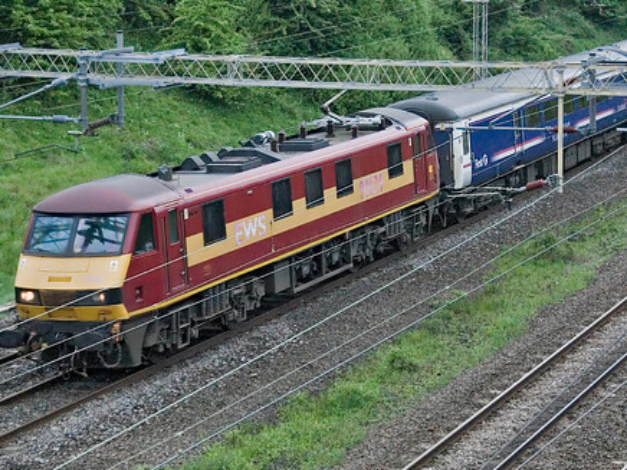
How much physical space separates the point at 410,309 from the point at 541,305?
2696 mm

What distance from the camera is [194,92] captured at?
147ft

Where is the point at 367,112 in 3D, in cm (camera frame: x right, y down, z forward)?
(127, -288, 3241)

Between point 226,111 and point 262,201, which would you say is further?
point 226,111

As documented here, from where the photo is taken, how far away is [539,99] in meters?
36.1

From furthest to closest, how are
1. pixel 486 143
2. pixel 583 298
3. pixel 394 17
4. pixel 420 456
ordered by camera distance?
pixel 394 17 > pixel 486 143 > pixel 583 298 > pixel 420 456

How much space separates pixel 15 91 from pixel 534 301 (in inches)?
705

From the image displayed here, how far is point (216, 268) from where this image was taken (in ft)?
82.6

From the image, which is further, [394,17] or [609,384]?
[394,17]

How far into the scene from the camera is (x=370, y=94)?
1847 inches

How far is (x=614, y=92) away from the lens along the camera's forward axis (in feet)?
79.3

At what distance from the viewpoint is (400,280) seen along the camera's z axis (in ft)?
97.8

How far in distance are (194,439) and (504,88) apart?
913 centimetres

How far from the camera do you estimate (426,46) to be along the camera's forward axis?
180 ft

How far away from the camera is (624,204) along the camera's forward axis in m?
36.6

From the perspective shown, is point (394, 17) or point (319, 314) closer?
point (319, 314)

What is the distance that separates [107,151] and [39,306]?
53.1 ft

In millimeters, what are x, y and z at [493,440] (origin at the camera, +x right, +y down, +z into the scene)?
(2720, 3106, 20600)

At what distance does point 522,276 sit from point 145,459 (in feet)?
40.7

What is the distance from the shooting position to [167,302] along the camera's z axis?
2385 cm

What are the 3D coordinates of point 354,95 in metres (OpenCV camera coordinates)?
(1.38, -4.69, 46.33)

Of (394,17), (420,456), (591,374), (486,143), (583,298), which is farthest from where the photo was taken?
(394,17)

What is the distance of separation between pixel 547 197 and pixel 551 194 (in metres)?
0.27
